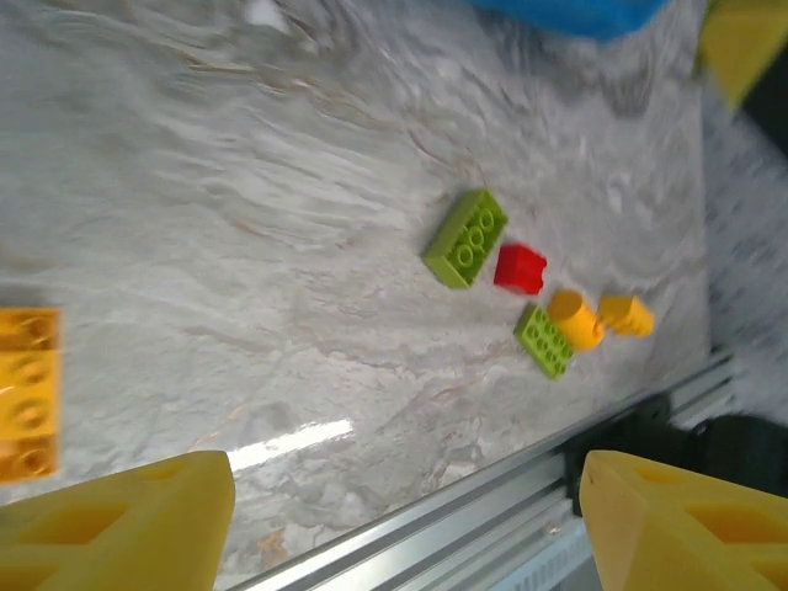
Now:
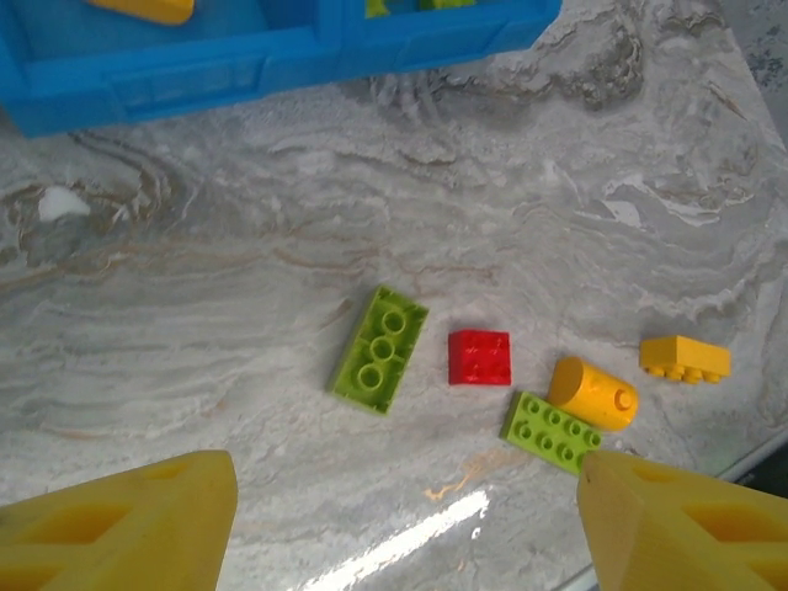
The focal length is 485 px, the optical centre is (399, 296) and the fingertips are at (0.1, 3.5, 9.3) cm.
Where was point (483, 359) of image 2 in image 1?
[527, 272]
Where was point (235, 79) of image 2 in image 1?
out of view
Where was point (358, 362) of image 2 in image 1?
[460, 242]
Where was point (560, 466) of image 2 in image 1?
[544, 365]
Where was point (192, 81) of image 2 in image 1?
out of view
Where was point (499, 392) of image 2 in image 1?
[522, 300]
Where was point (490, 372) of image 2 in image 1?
[529, 283]
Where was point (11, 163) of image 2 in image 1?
out of view
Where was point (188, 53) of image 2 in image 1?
out of view
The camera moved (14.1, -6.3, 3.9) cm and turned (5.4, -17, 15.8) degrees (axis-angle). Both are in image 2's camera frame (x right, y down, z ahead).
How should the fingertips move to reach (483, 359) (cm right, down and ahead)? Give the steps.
In image 1: (527, 272)
Lens distortion: small
Without the rotation = (527, 272) rotated by (-5.4, 17, -15.8) degrees = (690, 257)
Parallax in x = 690 - 483 = 207 px
Pixels from centre = 690 - 399 = 291 px
Depth = (focal length × move right - pixels from centre × move ahead) / parallax = (485 × 14.1 - 291 × 3.9) / 207 = (6838.5 - 1134.9) / 207 = 5703.6 / 207 = 27.6 cm
Right of the camera = (x - centre x) × depth / focal length = (483 - 399) × 27.6 / 485 = 4.8 cm
Down from the camera = (y - centre y) × depth / focal length = (359 - 296) × 27.6 / 485 = 3.6 cm
Offset = (right, down, depth) - fingertips = (4.8, 3.6, 27.6) - (0.1, 3.5, 9.3) = (4.7, 0.1, 18.3) cm
If I closed now, would that point be between the fingertips? no
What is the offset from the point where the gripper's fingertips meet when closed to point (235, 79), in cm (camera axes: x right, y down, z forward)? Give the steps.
In image 1: out of view, so can't triangulate
Estimated depth ≈ 23.9 cm
Right of the camera ≈ -8.2 cm
Down from the camera ≈ -10.8 cm
Offset = (right, down, depth) - fingertips = (-8.2, -10.8, 23.9) - (0.1, 3.5, 9.3) = (-8.3, -14.3, 14.6) cm
If I closed now, would that point be between the fingertips? no
